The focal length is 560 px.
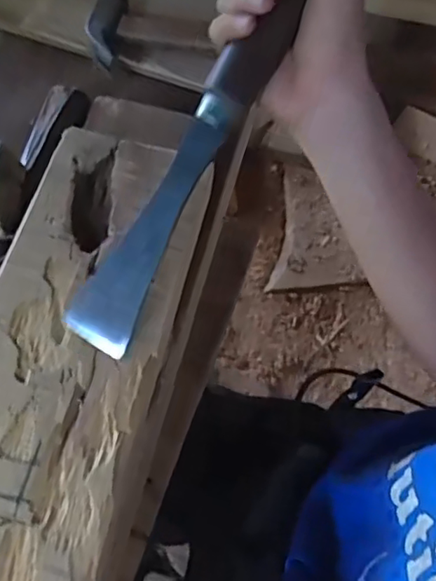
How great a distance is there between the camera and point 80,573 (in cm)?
26.7

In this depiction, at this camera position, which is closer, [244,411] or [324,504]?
[324,504]

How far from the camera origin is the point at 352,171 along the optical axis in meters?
0.324

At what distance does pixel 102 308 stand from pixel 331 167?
6.10 inches

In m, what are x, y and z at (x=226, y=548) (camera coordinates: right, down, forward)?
(0.004, 0.177, 0.396)

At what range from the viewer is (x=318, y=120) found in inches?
12.05

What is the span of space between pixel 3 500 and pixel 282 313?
97.3cm

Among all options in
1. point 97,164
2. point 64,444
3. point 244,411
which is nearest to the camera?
point 64,444

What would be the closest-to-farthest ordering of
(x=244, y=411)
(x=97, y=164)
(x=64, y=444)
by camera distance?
(x=64, y=444)
(x=97, y=164)
(x=244, y=411)

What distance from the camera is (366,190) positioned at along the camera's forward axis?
33.0 cm

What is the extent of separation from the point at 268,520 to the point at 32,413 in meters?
0.200

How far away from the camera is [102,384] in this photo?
305 mm

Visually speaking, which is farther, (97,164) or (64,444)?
(97,164)

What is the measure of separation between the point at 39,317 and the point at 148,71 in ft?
0.864

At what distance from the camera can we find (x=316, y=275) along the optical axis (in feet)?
4.047

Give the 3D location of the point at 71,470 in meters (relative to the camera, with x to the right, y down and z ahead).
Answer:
(-0.077, 0.093, 0.287)

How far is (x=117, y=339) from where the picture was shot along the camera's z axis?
312 millimetres

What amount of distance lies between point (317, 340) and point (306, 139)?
3.024 feet

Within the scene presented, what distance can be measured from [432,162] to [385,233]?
1.151 meters

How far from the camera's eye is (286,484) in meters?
0.431

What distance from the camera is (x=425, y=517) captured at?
0.931 ft

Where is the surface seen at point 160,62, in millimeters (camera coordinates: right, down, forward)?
(-51, -199, 471)
